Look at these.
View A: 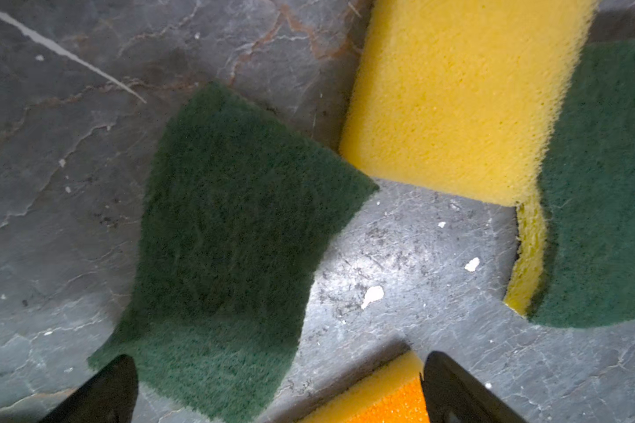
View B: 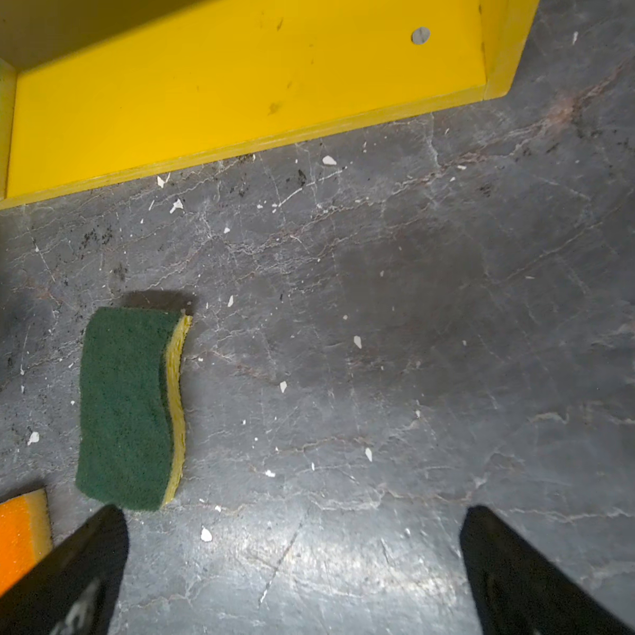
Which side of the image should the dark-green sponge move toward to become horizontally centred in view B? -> Right.
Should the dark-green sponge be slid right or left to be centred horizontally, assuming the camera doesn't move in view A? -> Left.
